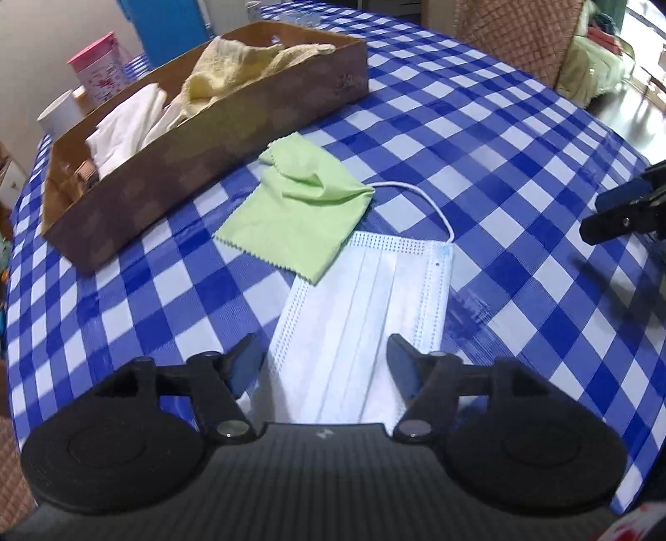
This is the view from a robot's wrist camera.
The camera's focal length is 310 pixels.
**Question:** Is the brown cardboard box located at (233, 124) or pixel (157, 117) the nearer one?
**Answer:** That would be the brown cardboard box located at (233, 124).

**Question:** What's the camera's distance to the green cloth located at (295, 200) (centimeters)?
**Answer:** 22.3 centimeters, roughly.

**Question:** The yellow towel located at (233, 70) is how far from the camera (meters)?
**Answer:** 0.231 meters, roughly.

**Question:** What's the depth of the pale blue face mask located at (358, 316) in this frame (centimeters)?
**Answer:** Looks like 17.5 centimeters.

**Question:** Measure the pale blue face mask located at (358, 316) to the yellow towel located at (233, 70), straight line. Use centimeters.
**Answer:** approx 23.3 centimeters

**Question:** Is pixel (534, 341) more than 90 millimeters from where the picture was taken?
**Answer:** Yes.

